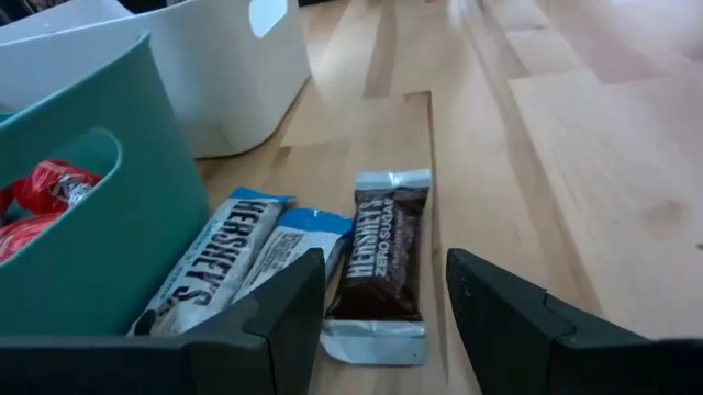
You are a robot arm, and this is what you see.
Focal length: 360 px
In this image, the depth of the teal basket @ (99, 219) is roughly 106 mm.
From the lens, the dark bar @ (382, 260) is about 117 mm away.
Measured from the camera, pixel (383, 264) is 116 mm away.
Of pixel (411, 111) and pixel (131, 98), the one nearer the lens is pixel (131, 98).
